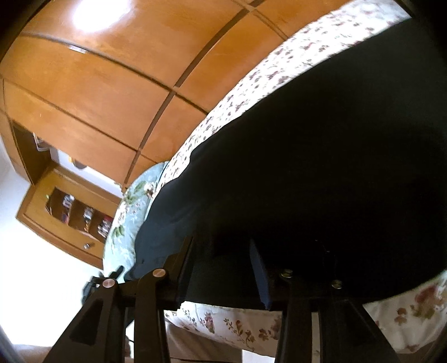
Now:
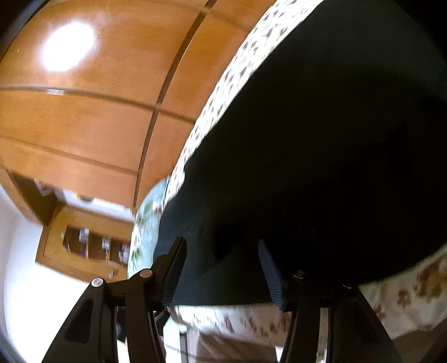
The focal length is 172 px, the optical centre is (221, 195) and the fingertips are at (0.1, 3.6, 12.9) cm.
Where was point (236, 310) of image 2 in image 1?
[222, 310]
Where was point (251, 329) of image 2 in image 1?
[236, 332]
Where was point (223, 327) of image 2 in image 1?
[202, 324]
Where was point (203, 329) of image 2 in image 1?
[176, 321]
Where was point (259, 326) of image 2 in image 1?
[247, 330]
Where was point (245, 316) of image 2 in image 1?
[233, 317]
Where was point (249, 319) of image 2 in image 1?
[236, 321]
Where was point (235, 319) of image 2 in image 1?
[219, 319]
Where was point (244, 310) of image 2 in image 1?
[232, 311]
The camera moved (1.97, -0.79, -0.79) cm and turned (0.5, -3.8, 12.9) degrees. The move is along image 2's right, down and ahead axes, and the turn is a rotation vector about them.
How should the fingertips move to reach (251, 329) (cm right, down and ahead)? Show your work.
Match in image 1: (236, 332)
Lens distortion: too large to triangulate
Depth ≈ 12.0 cm
Right of the camera ≈ 2.8 cm
Down from the camera ≈ 12.4 cm
From the fingertips = (right, down, depth) - fingertips = (2.8, 12.4, 12.0) - (0.1, 3.6, 12.9) = (2.7, 8.8, -0.9) cm
Would the fingertips close on that exact spot? no
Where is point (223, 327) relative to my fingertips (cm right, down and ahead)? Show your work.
Match in image 1: (202, 324)
Lens distortion: too large to triangulate
Depth ≈ 15.9 cm
Right of the camera ≈ 0.3 cm
Down from the camera ≈ 15.7 cm
From the fingertips = (right, down, depth) - fingertips = (0.3, 15.7, 15.9) - (0.1, 3.6, 12.9) = (0.2, 12.1, 3.0) cm
Would the fingertips close on that exact spot? no
